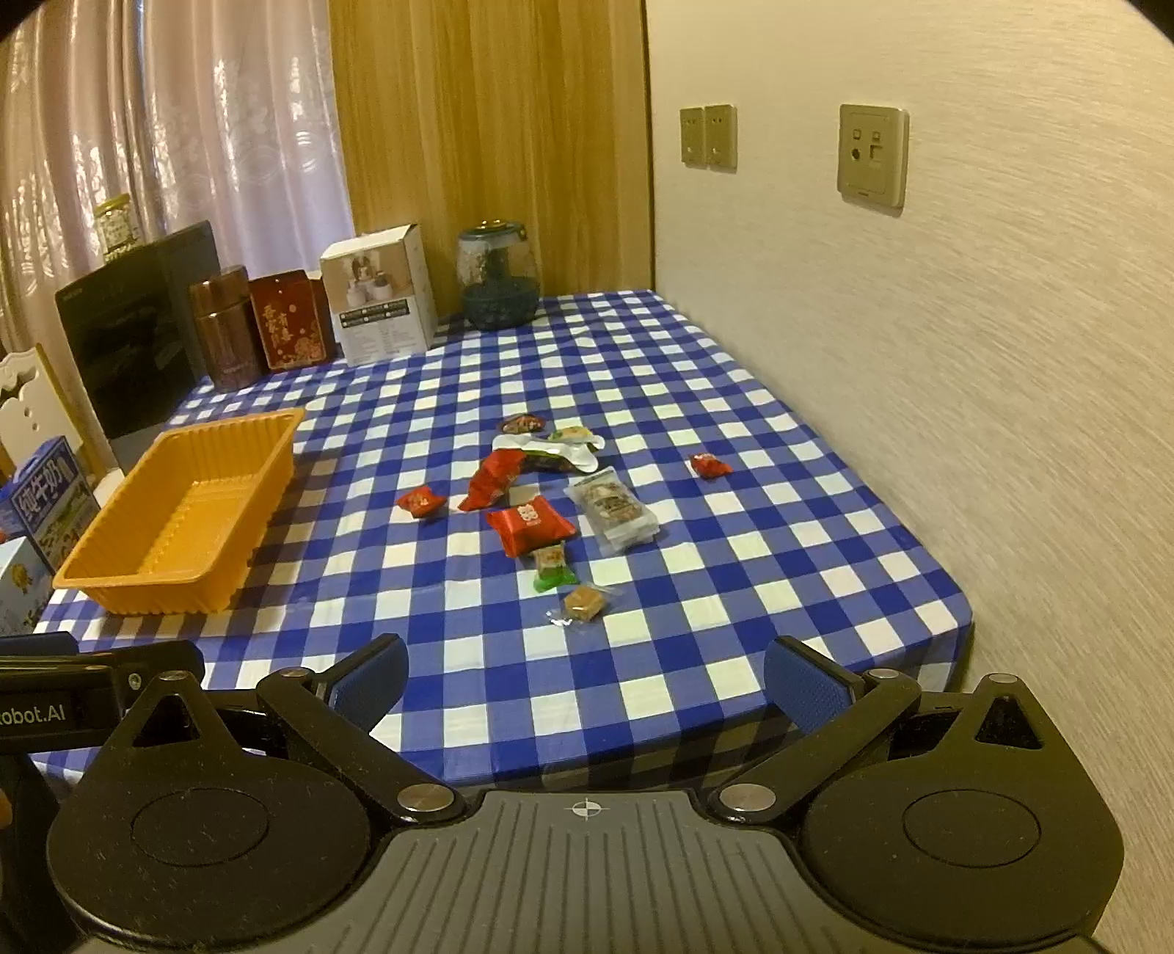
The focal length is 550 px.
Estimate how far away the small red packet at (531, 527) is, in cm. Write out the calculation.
True size ≈ 3.6 cm
Endpoints: (523, 504), (539, 547)
Size in pixels = sqrt((539 - 523)^2 + (547 - 504)^2) = 46 px
Distance = focal length * true size / size in pixels = 550 * 3.6 / 46 = 43.0 cm
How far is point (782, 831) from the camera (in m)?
0.05
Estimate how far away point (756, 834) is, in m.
0.05
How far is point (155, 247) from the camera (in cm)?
72.2
